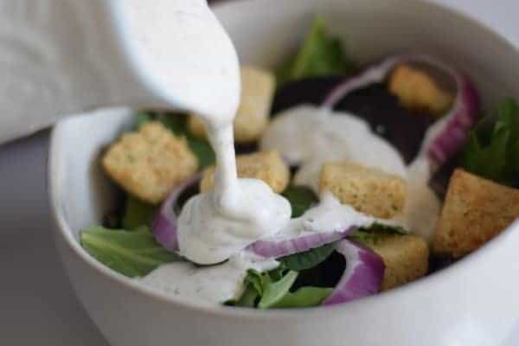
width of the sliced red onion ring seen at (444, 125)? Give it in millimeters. 40 millimeters
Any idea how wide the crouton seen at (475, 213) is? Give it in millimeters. 21 millimeters
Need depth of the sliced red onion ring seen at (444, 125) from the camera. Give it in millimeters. 470 millimeters
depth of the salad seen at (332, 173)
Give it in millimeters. 436 millimeters
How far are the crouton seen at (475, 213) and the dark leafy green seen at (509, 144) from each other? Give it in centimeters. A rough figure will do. 3 centimeters
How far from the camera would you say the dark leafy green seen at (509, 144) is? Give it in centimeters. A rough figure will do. 44 centimeters
